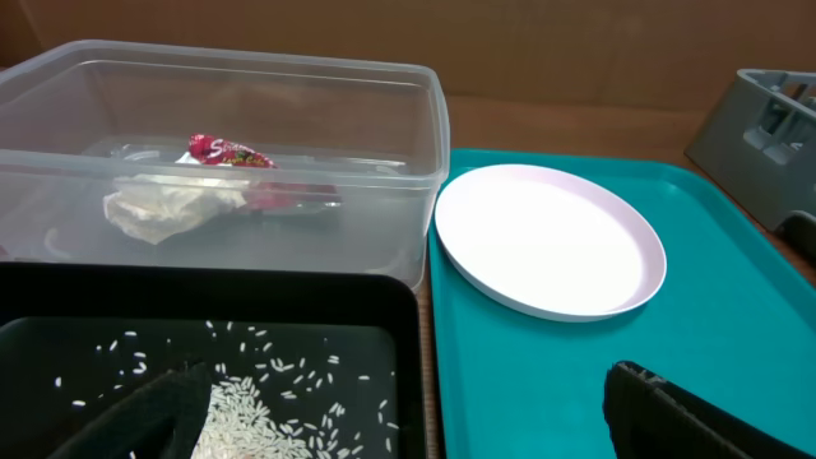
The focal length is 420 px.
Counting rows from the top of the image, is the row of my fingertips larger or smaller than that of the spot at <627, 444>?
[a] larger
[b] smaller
[b]
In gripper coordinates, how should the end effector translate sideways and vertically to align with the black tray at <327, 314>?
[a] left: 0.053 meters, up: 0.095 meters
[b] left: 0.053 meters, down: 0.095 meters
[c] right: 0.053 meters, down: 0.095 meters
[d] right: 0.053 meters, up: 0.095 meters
[b]
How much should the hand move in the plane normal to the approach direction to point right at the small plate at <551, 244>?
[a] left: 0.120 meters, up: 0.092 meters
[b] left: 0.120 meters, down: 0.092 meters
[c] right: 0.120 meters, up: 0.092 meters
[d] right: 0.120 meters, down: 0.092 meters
[d]
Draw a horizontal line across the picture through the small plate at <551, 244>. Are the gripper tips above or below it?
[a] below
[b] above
[a]
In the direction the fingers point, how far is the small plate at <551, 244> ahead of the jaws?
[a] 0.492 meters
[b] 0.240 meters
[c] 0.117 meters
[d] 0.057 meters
[b]
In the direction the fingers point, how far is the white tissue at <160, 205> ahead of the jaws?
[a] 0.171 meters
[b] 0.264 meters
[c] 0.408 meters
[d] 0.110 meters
[a]
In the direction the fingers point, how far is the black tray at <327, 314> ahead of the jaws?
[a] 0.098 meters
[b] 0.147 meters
[b]
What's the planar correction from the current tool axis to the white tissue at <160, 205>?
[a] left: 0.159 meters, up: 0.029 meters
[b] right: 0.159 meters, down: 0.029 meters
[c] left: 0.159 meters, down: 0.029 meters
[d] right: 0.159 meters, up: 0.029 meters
[c]
